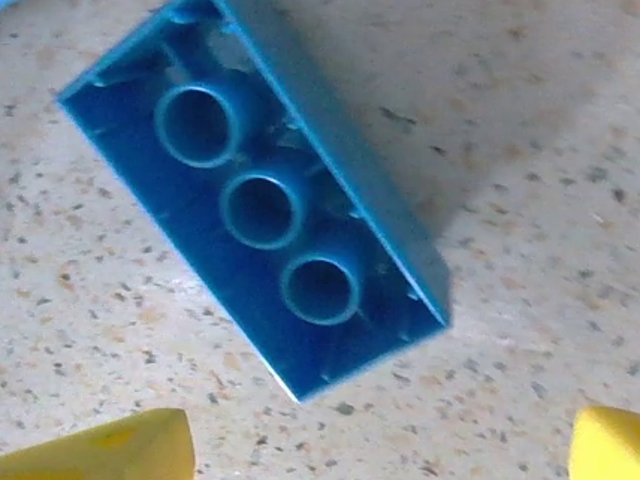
How far should the end effector advance along its axis to be level with the blue brick at column 222, row 139?
=> 2.8 centimetres
Find the gripper displacement, left-right and up-down in the camera view, that aligns it with the blue brick at column 222, row 139.
=> 2.7 centimetres to the left; 4.0 centimetres up
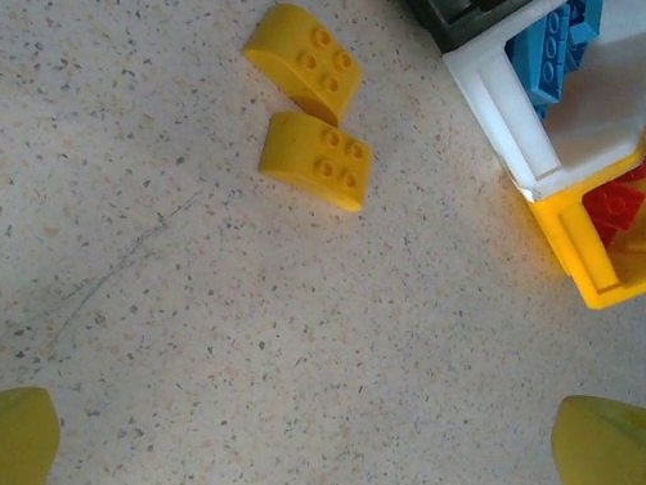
How far should the end effector advance along its axis to be level with the yellow brick at column 312, row 156?
=> 16.6 centimetres
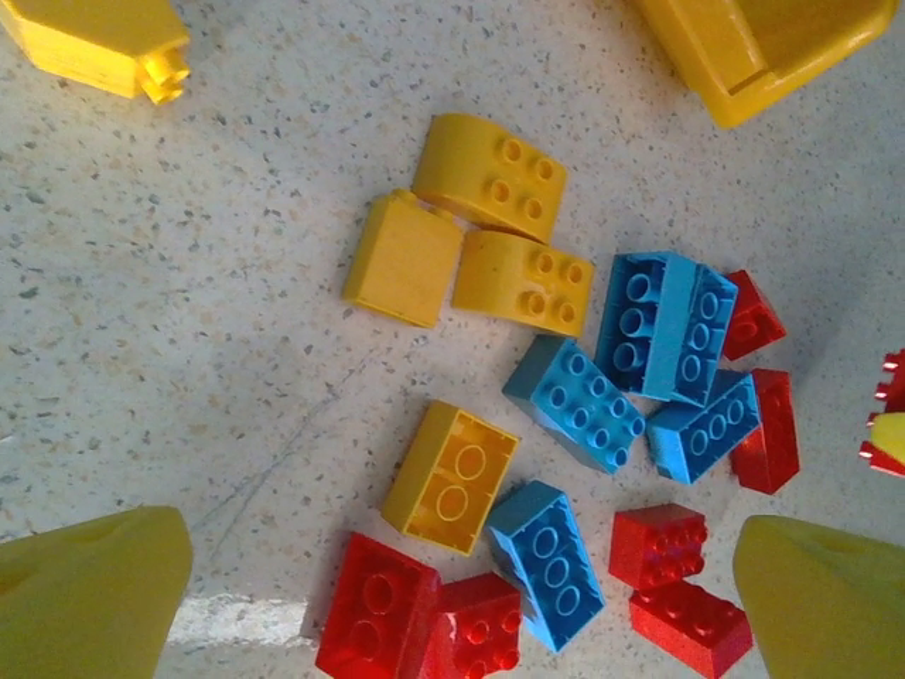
How far should the end effector advance along its axis to be level with the yellow lego at column 441, row 495?
=> 8.3 centimetres
